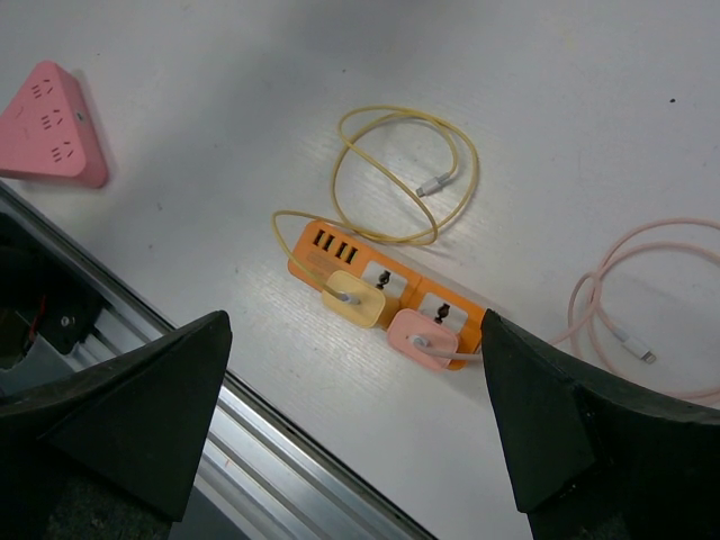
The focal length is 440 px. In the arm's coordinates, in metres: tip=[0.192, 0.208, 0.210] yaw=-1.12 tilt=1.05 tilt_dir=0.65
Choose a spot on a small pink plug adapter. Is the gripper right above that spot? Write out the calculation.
Small pink plug adapter: at (411, 325)
Where the gripper would land: (431, 325)
Gap right in the picture ≈ -0.013 m
Gap up in the picture ≈ 0.001 m
Picture right, in the arm's axes = (cos(yaw), sin(yaw)) = (cos(-1.12), sin(-1.12)) = (0.436, -0.900)
Picture up, in the arm's axes = (-sin(yaw), cos(yaw)) = (0.900, 0.436)
Move = gap right · picture right + gap up · picture up = -0.013 · (0.436, -0.900) + 0.001 · (0.900, 0.436) = (-0.005, 0.012) m
New position = tip + move = (0.192, 0.208) + (-0.005, 0.012) = (0.187, 0.220) m
Length of the move = √((-0.005)² + 0.012²) = 0.013 m
Lined up (within 0.02 m)? 0.013 < 0.02, so yes
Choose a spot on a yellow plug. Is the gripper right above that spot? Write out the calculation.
Yellow plug: at (371, 308)
Where the gripper would land: (431, 325)
Gap right in the picture ≈ -0.038 m
Gap up in the picture ≈ 0.011 m
Picture right, in the arm's axes = (cos(yaw), sin(yaw)) = (cos(-1.12), sin(-1.12)) = (0.436, -0.900)
Picture up, in the arm's axes = (-sin(yaw), cos(yaw)) = (0.900, 0.436)
Move = gap right · picture right + gap up · picture up = -0.038 · (0.436, -0.900) + 0.011 · (0.900, 0.436) = (-0.007, 0.039) m
New position = tip + move = (0.192, 0.208) + (-0.007, 0.039) = (0.185, 0.247) m
Length of the move = √((-0.007)² + 0.039²) = 0.040 m
Lined up (within 0.02 m)? 0.040 ≥ 0.02, so no
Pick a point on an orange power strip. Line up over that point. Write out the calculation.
Orange power strip: at (326, 250)
Where the gripper would land: (431, 325)
Gap right in the picture ≈ -0.090 m
Gap up in the picture ≈ 0.059 m
Picture right, in the arm's axes = (cos(yaw), sin(yaw)) = (cos(-1.12), sin(-1.12)) = (0.436, -0.900)
Picture up, in the arm's axes = (-sin(yaw), cos(yaw)) = (0.900, 0.436)
Move = gap right · picture right + gap up · picture up = -0.090 · (0.436, -0.900) + 0.059 · (0.900, 0.436) = (0.014, 0.107) m
New position = tip + move = (0.192, 0.208) + (0.014, 0.107) = (0.206, 0.315) m
Length of the move = √(0.014² + 0.107²) = 0.108 m
Lined up to begin with (within 0.02 m)? 0.108 ≥ 0.02, so no
